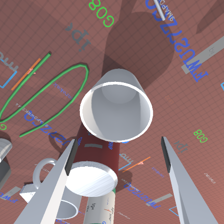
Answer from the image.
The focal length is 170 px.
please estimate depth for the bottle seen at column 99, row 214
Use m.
I'd say 0.348 m.
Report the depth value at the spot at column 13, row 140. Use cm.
Estimated at 35.2 cm.
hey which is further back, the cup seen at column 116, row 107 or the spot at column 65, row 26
The cup seen at column 116, row 107 is farther.
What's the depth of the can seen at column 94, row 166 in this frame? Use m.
0.213 m from the camera.
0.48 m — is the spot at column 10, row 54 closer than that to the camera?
yes
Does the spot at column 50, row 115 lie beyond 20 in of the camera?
no
